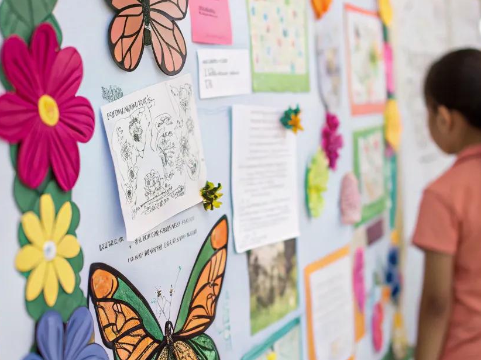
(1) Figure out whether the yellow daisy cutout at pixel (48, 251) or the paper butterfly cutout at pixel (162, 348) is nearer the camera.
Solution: the yellow daisy cutout
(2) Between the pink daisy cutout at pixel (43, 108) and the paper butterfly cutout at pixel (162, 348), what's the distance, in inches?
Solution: around 13.9 in
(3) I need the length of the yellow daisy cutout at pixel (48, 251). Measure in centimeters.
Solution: around 11.4 cm
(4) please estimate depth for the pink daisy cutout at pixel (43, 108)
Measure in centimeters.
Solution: around 106.7 cm
